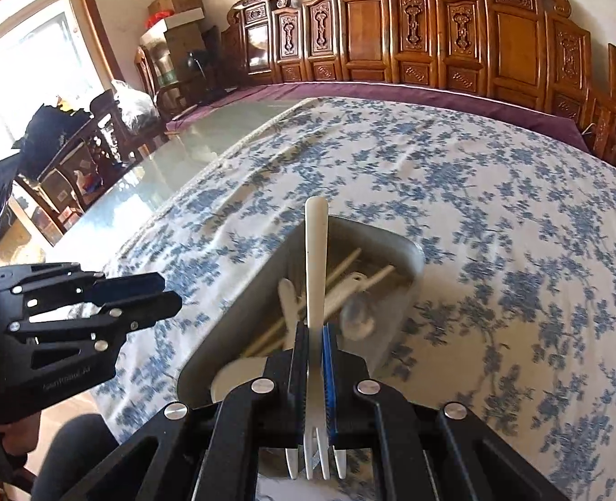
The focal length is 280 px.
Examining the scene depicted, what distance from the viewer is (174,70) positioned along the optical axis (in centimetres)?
140.9

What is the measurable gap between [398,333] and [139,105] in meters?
2.023

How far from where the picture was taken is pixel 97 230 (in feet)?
1.646

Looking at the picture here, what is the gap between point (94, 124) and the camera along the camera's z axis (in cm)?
82.1

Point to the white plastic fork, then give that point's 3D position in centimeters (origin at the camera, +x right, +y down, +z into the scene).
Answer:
(317, 275), at (0.4, 1.2, 12.8)

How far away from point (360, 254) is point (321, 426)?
0.186 m

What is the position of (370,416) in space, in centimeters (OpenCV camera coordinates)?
(1.7, 4.4, 6.3)

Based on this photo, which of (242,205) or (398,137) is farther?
(398,137)

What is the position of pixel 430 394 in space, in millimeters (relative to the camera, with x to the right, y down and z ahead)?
(95, 112, 181)

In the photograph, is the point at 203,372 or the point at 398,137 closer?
the point at 203,372

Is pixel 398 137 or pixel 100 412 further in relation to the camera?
pixel 398 137

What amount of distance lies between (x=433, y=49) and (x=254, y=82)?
1.116 metres

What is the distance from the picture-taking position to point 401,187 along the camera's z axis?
0.348m

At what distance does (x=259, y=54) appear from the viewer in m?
1.410

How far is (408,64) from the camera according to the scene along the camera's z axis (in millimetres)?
991

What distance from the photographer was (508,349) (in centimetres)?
18.4

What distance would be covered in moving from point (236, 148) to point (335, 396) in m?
0.572

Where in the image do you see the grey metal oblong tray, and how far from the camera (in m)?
[407, 248], 0.225 m

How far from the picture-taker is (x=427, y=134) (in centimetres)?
45.0
